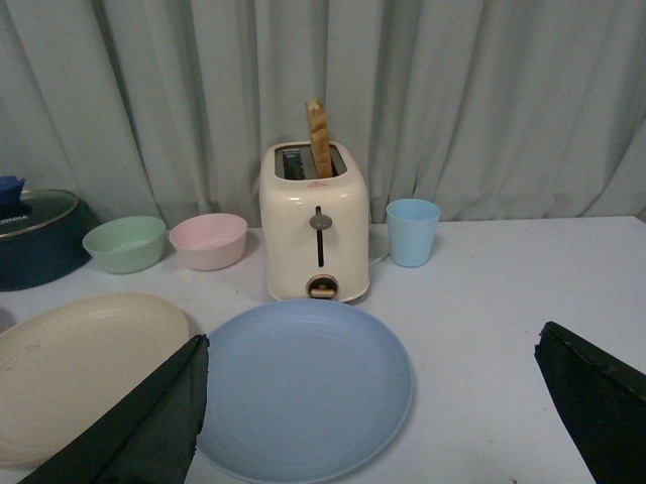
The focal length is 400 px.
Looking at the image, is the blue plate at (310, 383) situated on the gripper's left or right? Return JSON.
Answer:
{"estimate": "left"}
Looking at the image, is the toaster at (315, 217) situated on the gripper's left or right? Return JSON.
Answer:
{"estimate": "left"}
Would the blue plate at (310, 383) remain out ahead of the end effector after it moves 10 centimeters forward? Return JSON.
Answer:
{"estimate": true}
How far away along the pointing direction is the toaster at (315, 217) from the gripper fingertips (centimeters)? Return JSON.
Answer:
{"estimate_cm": 32.0}
